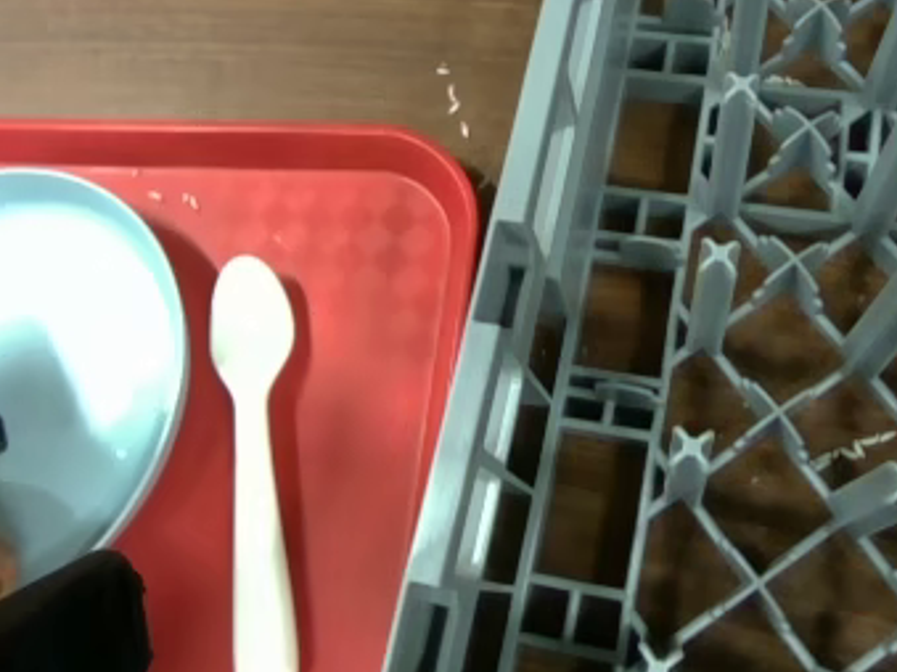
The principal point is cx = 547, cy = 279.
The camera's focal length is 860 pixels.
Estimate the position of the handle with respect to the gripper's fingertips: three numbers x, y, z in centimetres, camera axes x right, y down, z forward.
(-9.6, 8.0, 19.8)
